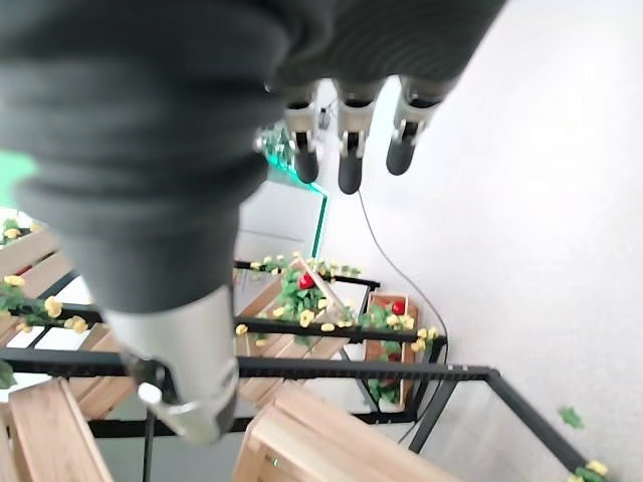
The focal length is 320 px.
Q: Estimate, in the real 3D scene, the distance from pixel x=30, y=443 to pixel x=322, y=16.
A: It comes to 19.9in.
Q: Is the camera more than 5.5in away from pixel x=173, y=359?
A: no
Q: What depth would a depth sensor at the camera report for pixel x=322, y=16?
A: Somewhere near 2.3in.
Q: Let me know the depth of pixel x=296, y=145.
A: I'd estimate 6.7in.
Q: pixel x=30, y=443 vs pixel x=565, y=275, which is further away
A: Pixel x=565, y=275 lies farther out.
Q: Can you tell how far pixel x=554, y=347 is from the camera?
A: About 26.4in from the camera.
